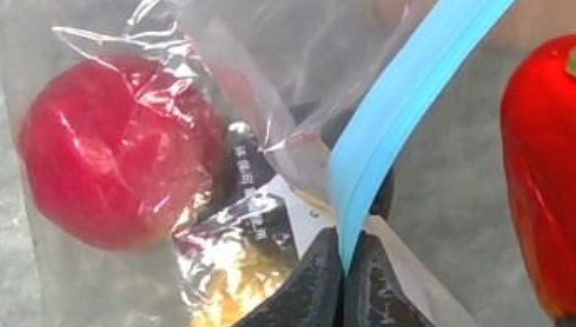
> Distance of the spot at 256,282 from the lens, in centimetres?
Estimated at 27.9 cm.
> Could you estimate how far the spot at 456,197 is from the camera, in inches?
Maybe 13.2 in.
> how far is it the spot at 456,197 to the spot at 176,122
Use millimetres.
About 140 mm, straight-line.
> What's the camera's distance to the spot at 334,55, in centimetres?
33.0 cm or so.
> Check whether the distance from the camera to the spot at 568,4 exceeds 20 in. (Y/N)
N
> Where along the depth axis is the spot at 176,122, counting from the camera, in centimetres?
27.1 cm.
